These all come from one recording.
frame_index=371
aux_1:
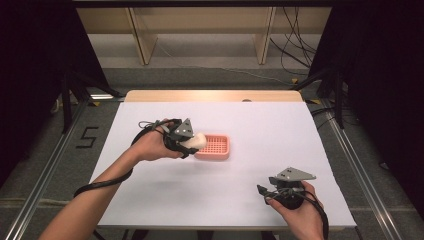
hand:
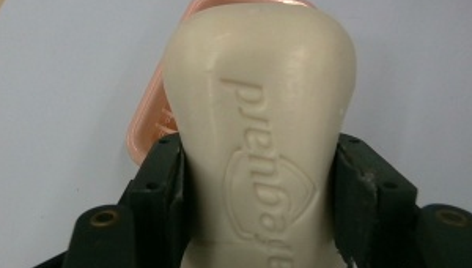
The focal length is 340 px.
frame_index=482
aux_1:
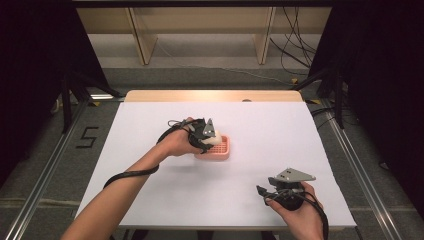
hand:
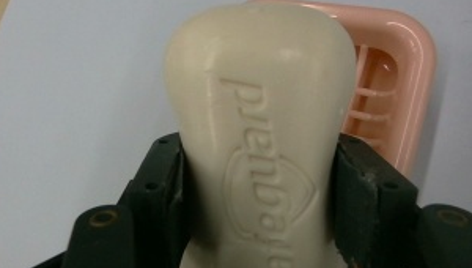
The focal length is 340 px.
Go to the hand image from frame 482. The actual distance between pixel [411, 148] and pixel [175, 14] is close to 15.2 cm.
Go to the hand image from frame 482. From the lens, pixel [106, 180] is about 19.2 cm away.
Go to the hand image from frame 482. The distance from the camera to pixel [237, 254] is 8.4 cm.
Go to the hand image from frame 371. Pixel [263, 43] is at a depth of 8.0 cm.
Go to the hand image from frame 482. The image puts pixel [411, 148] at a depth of 12.3 cm.
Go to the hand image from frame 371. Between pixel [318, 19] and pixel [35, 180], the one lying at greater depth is pixel [35, 180].
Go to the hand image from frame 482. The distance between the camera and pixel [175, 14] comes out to 20.7 cm.
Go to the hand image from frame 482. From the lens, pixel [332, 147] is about 8.9 cm away.
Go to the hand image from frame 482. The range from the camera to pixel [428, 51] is 12.4 cm.
